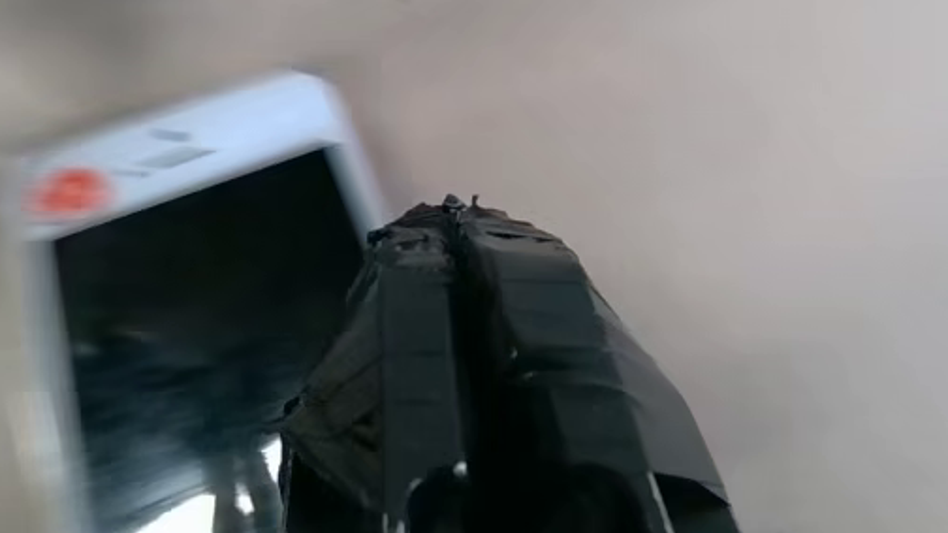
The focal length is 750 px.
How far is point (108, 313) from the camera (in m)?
0.117
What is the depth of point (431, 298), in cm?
6.9
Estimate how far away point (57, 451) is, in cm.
10.8
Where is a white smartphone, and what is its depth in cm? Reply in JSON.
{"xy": [190, 232], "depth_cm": 12.4}
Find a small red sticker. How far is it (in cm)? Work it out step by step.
Pixel: (70, 191)
Opposite edges: (32, 193), (111, 193)
Size in pixels = 111 - 32 = 79 px
Actual size ~ 1.3 cm
Distance = focal length * actual size / size in pixels = 750 * 1.3 / 79 = 12.3 cm
